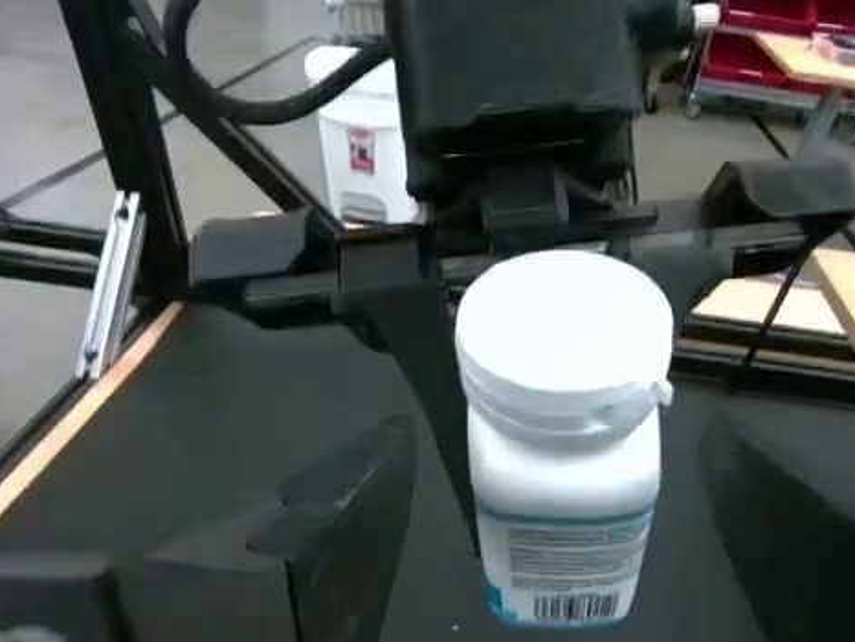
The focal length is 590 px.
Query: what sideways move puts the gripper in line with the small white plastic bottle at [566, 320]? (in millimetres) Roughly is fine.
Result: 2 millimetres right
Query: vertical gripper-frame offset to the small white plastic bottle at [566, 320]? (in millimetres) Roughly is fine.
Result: 20 millimetres up
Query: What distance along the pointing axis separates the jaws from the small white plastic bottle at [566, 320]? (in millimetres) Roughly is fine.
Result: Roughly 7 millimetres
